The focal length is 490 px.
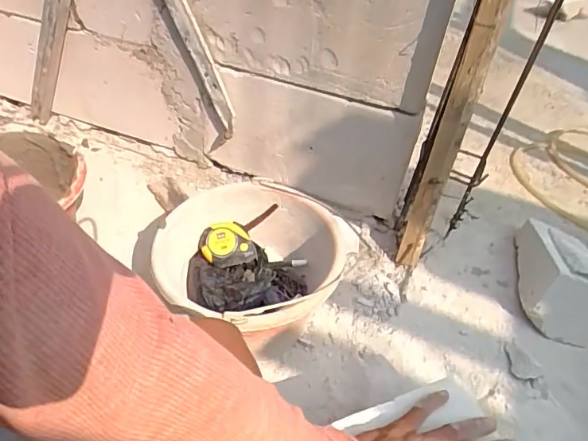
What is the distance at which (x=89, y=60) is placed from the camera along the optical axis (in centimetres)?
86.5

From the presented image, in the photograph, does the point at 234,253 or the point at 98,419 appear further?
the point at 234,253

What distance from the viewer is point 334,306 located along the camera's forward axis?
73.6 cm

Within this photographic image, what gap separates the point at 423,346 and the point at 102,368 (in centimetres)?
54.6

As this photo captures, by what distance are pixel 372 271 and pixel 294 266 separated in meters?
0.149

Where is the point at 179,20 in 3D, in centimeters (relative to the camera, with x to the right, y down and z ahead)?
(-17.0, -29.6, 71.3)

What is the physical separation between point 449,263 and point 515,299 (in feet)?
0.364

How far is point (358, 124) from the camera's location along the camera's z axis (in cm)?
73.7

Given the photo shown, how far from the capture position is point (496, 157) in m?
1.039

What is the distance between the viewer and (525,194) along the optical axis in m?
0.957

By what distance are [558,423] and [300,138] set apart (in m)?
0.532

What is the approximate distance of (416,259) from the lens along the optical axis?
787mm

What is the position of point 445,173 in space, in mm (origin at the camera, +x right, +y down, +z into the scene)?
(207, -63, 674)

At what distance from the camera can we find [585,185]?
3.242 ft

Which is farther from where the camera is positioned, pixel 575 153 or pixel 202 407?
pixel 575 153

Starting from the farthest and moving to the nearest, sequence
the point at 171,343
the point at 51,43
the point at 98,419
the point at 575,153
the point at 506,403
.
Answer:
the point at 575,153 → the point at 51,43 → the point at 506,403 → the point at 171,343 → the point at 98,419

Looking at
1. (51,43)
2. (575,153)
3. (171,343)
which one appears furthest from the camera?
(575,153)

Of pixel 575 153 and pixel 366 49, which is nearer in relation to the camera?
pixel 366 49

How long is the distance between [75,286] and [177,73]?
66.0cm

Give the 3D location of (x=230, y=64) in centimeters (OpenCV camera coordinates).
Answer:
(-10.0, -24.4, 75.7)

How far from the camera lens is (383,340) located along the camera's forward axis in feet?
2.258

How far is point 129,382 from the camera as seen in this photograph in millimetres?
230

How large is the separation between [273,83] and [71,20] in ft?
1.243
